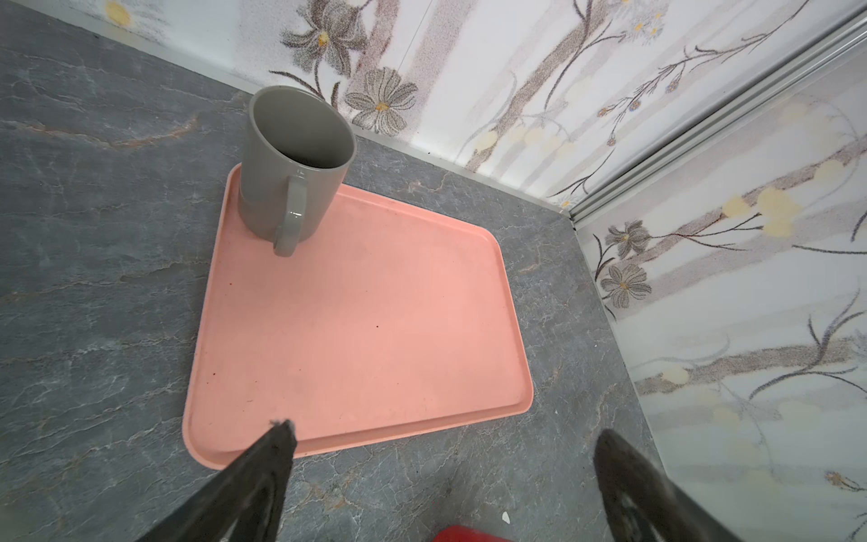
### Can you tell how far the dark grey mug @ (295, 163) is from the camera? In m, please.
0.221 m

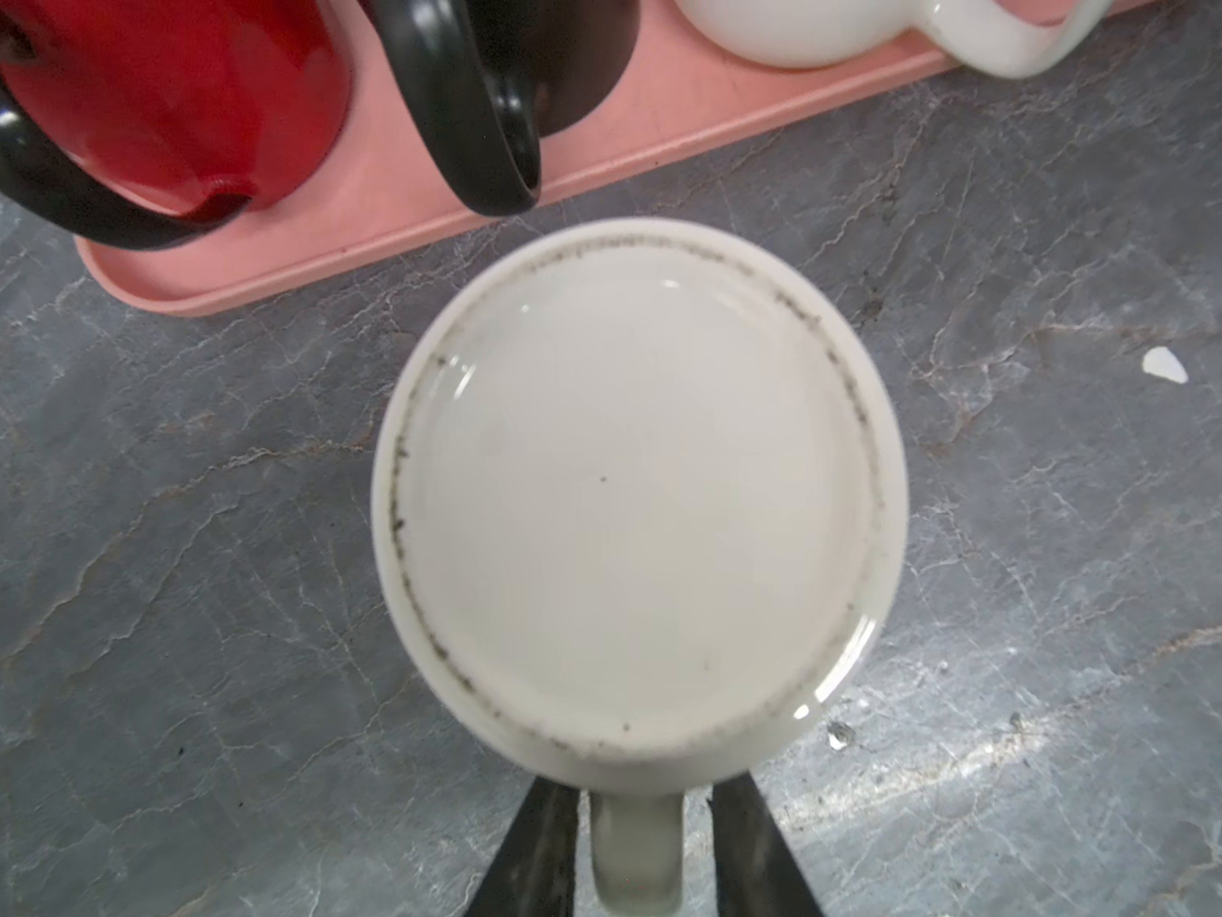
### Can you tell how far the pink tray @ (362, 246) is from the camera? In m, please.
0.155 m

